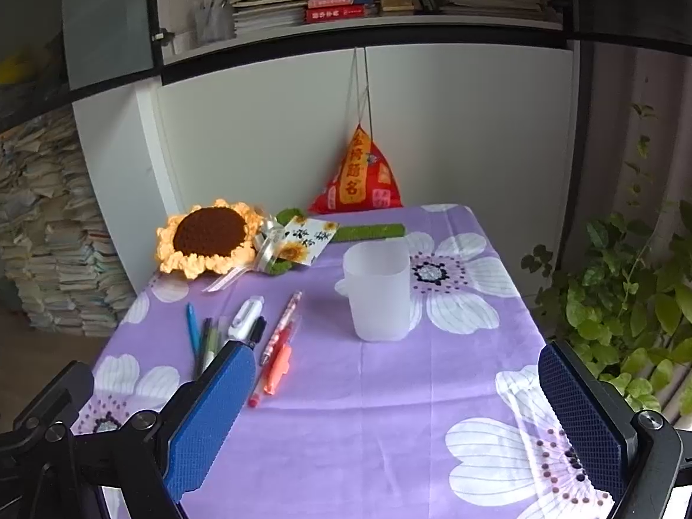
Dragging the mouse pointer from the crocheted sunflower at (212, 238) to the leafy plant at (625, 312) in this image, which way would it move, left or right?
right
A gripper sweeps horizontally across the image from the right edge to the left edge. Which does it pass first, the cup at (373, 259) or the leafy plant at (625, 312)?
the leafy plant
As a shutter curtain closes across the frame starting from the left, which is hidden last, the cup at (373, 259) or the crocheted sunflower at (212, 238)?
the cup
